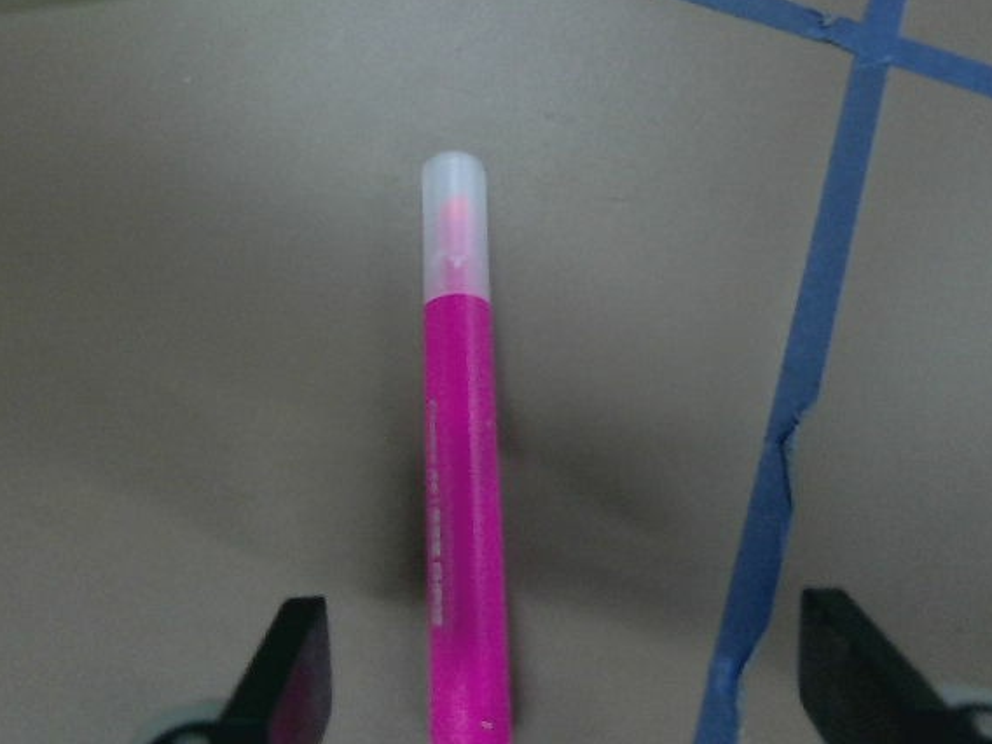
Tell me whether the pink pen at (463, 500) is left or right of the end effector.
left

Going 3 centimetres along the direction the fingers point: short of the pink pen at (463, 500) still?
no

